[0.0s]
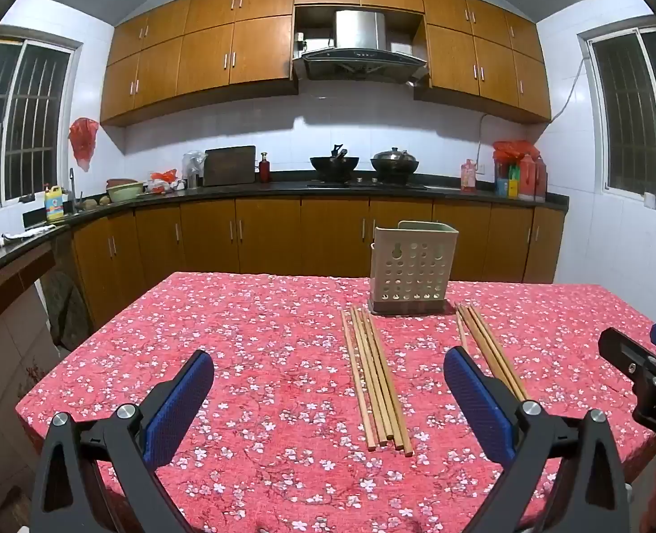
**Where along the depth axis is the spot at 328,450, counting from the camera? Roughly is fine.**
The spot at 328,450 lies at roughly 21 centimeters from the camera.

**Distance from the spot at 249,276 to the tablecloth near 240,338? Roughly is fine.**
Measured in 3D, the distance from the tablecloth near 240,338 to the spot at 249,276 is 24 centimeters.

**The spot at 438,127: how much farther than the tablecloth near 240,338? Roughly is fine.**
The extra depth of the spot at 438,127 over the tablecloth near 240,338 is 151 centimeters.

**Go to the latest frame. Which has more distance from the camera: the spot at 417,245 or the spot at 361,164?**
Between the spot at 361,164 and the spot at 417,245, the more distant from the lens is the spot at 361,164.

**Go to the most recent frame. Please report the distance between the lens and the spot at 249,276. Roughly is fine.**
The distance between the lens and the spot at 249,276 is 60 centimeters.

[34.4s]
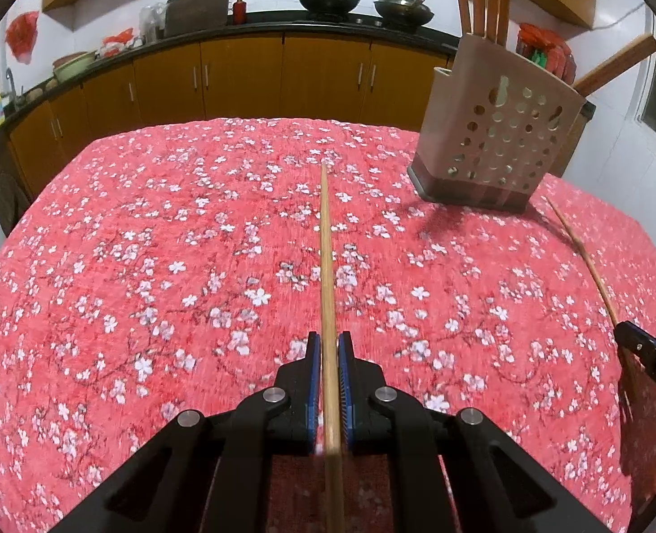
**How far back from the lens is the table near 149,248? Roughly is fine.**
By my estimate, the table near 149,248 is 16 centimeters from the camera.

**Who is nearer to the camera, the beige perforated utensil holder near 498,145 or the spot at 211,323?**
Of the beige perforated utensil holder near 498,145 and the spot at 211,323, the one in front from the camera's view is the spot at 211,323.

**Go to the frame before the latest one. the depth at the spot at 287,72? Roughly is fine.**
The z-distance from the camera to the spot at 287,72 is 144 centimeters.

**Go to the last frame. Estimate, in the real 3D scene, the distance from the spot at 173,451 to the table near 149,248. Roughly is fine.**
The direct distance between the spot at 173,451 and the table near 149,248 works out to 15 centimeters.

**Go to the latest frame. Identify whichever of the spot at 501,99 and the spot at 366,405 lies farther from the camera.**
From the camera's viewpoint, the farther of the spot at 501,99 and the spot at 366,405 is the spot at 501,99.

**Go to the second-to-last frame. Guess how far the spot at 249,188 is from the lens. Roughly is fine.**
In camera coordinates, the spot at 249,188 has a depth of 160 centimeters.

